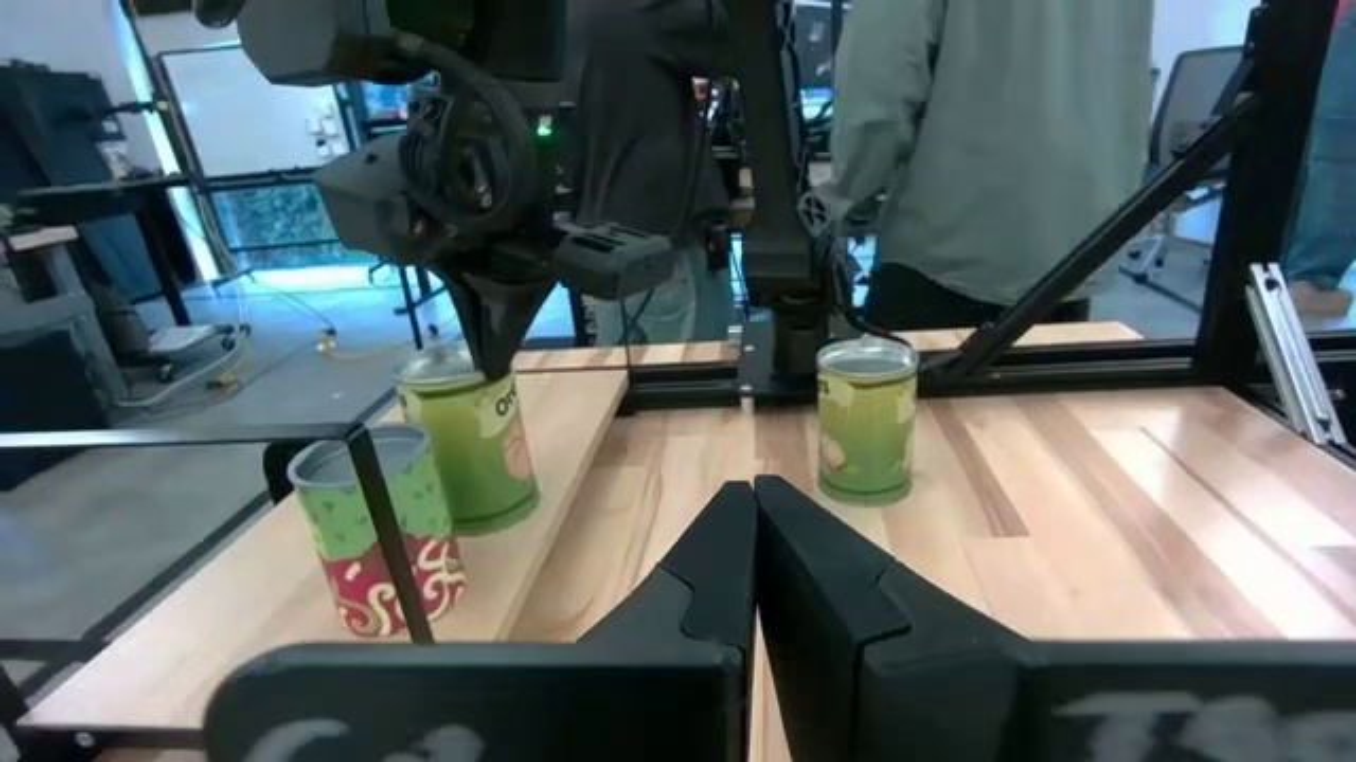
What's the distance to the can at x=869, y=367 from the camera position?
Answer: 0.456 m
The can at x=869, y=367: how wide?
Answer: 0.062 m
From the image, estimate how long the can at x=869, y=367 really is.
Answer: 0.116 m
